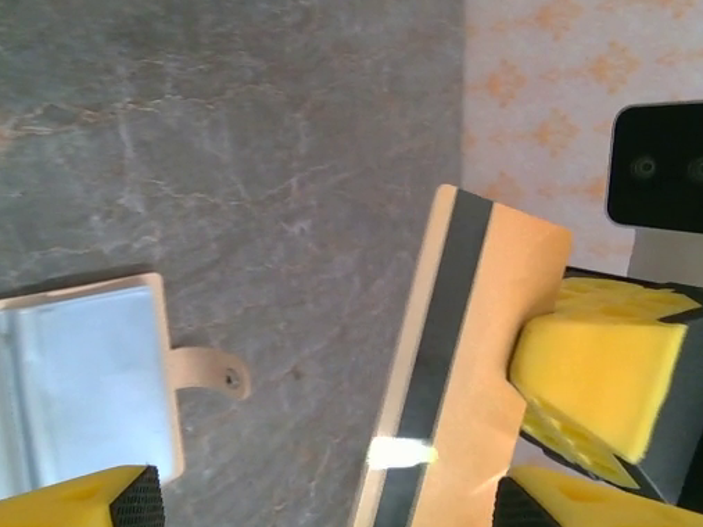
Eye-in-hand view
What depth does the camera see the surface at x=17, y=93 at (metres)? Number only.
0.203
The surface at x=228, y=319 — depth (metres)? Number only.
0.312
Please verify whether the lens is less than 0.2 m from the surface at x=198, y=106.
no
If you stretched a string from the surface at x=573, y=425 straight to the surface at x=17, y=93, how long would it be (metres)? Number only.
0.221
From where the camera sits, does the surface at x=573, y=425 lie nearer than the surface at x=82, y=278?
yes
